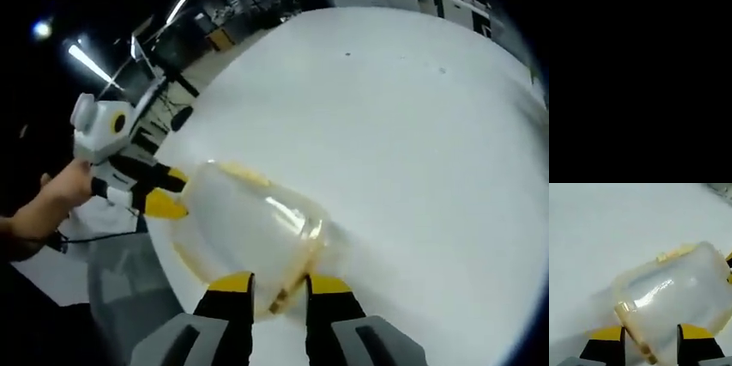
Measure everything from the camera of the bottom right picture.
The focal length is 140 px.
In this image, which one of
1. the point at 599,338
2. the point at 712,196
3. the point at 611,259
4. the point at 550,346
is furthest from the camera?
the point at 712,196

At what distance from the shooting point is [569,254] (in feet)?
0.619

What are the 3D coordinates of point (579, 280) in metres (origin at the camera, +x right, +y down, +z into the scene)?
(-0.082, 0.010, 0.183)

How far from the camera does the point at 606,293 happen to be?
19.1 cm

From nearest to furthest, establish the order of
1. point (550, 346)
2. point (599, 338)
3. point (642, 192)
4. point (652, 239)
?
1. point (599, 338)
2. point (550, 346)
3. point (652, 239)
4. point (642, 192)

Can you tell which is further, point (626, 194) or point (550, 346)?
point (626, 194)

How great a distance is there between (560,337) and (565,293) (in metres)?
0.059

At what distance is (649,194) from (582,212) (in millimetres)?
170

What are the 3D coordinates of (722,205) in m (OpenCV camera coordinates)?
(0.325, -0.272, 0.455)

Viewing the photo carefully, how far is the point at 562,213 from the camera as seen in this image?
0.204 metres

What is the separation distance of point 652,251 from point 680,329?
16.3cm

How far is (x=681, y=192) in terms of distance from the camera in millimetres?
361

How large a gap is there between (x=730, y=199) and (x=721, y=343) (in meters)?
0.640

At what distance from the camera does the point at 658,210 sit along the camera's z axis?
0.954ft

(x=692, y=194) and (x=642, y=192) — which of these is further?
(x=692, y=194)

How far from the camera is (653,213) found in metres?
0.281

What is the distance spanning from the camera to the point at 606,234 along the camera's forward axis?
8.75 inches

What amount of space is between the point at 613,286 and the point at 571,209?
0.504 feet

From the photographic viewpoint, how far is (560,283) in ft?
0.561

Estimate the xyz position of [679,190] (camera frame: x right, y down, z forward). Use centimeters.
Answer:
(11.1, -24.8, 36.2)

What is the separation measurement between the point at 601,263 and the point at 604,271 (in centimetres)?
1.3

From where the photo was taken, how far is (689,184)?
1.353 ft

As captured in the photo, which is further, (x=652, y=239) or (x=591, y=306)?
(x=652, y=239)
